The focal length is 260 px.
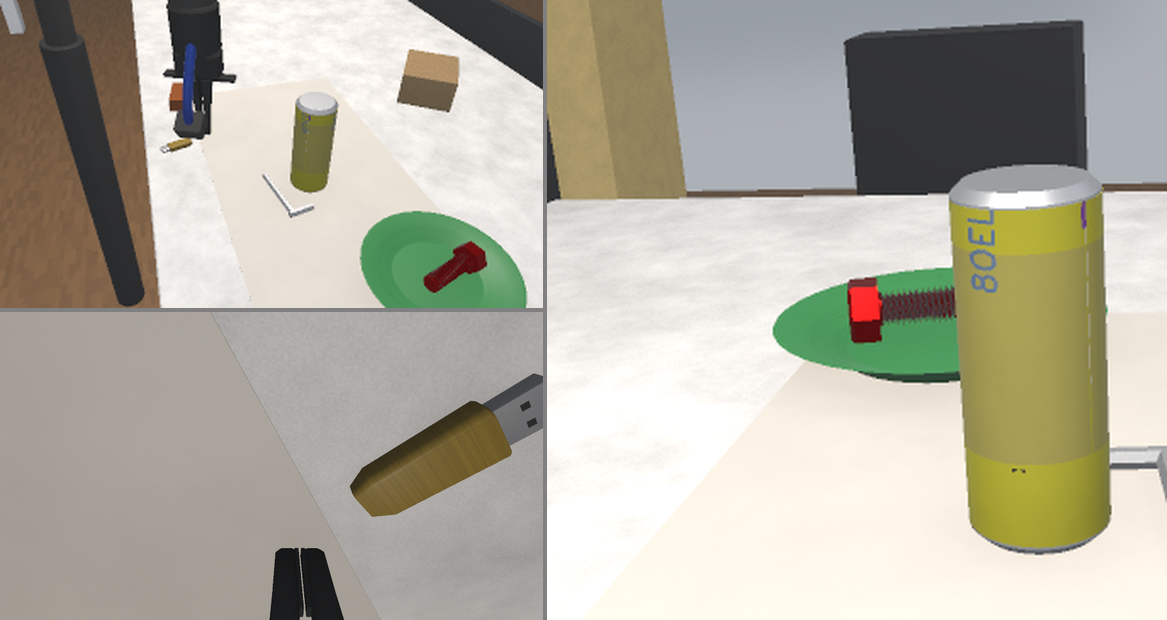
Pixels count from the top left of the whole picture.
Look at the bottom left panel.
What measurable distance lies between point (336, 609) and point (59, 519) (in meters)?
0.097

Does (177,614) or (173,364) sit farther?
(177,614)

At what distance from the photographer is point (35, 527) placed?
94 millimetres

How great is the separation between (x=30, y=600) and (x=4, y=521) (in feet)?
0.178

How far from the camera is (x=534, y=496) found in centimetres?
8.0

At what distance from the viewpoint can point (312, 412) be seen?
0.068 meters

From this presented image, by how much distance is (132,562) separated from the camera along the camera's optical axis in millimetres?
104

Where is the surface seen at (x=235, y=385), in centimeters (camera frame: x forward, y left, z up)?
(6.4, 0.9, 2.0)

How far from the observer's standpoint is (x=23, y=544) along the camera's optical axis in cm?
10.0

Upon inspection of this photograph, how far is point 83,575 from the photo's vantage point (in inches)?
4.31

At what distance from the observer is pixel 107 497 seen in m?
0.085

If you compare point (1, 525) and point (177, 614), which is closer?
point (1, 525)

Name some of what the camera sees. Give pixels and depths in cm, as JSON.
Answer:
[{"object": "plug", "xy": [451, 449], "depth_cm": 6.3}]

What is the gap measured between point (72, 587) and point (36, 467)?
0.213 feet

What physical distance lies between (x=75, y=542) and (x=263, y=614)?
0.276 ft

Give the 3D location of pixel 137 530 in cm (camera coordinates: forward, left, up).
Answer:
(9.3, 4.8, -2.3)

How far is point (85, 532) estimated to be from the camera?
0.095m

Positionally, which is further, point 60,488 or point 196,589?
point 196,589
